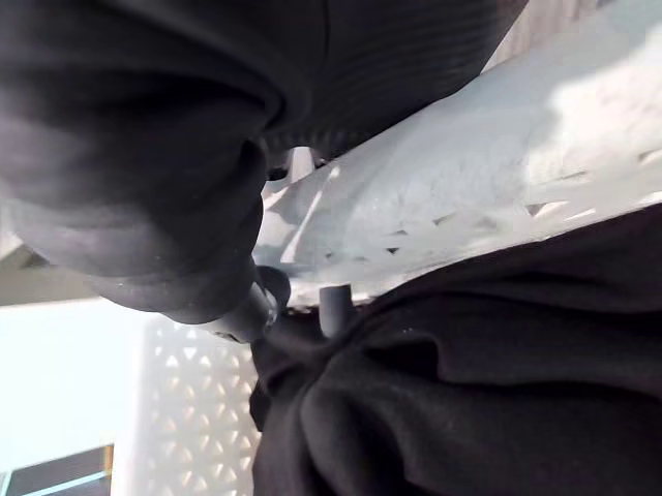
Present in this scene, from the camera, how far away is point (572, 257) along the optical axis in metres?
0.091

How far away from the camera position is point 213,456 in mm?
187

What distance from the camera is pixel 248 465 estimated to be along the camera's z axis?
195 mm

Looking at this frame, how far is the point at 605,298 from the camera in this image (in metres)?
0.085

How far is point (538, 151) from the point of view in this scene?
6.1 cm

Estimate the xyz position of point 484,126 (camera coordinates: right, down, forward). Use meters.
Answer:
(0.034, -0.028, 0.065)

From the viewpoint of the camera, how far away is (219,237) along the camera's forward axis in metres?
0.062

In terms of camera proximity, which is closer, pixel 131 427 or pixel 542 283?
pixel 542 283

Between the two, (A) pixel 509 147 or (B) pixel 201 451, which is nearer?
(A) pixel 509 147

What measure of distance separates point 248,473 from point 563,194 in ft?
0.707

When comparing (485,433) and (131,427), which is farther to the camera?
(131,427)

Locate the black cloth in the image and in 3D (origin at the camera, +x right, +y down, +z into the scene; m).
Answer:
[486,383], at (0.046, 0.034, 0.087)

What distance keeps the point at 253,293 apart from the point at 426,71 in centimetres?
7.1

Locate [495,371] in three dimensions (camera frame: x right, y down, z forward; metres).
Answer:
(0.048, 0.030, 0.086)

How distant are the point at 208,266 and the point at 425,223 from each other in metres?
0.054

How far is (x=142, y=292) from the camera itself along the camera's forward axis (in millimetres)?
66

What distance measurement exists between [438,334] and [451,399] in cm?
1.9

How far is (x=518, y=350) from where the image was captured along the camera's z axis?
0.087 metres
